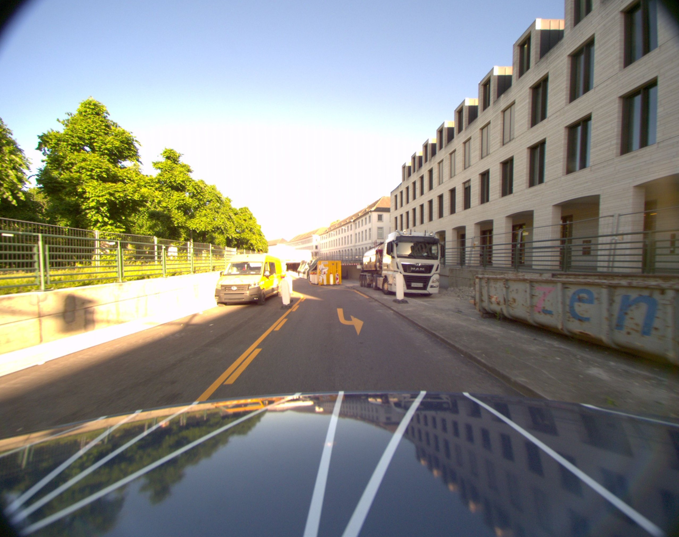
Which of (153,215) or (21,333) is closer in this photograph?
(21,333)

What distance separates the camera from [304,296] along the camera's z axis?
15.8 meters

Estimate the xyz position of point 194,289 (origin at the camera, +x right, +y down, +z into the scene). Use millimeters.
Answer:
(-6418, 925, 10829)

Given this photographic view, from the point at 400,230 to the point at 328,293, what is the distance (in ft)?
84.5

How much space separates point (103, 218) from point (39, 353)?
1420 cm

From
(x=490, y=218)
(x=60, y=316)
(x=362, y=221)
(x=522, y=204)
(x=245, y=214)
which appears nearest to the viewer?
(x=60, y=316)

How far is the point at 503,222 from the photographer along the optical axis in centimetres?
1748

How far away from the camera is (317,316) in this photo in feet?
28.7

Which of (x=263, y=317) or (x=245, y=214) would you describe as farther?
(x=245, y=214)

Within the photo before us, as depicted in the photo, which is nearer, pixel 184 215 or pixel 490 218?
pixel 490 218

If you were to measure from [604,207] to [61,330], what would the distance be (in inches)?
777

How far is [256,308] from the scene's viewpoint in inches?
432

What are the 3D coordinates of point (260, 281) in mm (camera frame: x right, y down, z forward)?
(-3563, 600, 10983)

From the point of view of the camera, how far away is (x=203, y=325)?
7774 mm

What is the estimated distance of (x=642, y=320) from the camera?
328cm

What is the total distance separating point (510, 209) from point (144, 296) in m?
21.0

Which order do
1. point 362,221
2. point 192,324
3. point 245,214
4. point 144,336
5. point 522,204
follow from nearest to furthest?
point 144,336 → point 192,324 → point 522,204 → point 245,214 → point 362,221

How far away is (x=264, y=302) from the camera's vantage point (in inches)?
451

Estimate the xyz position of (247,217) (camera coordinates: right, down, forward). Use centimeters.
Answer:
(-1541, -853, 4105)

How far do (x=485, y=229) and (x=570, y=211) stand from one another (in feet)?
27.0

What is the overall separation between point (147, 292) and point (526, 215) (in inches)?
879

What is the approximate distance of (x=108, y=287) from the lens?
736cm

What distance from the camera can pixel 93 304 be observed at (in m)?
6.16
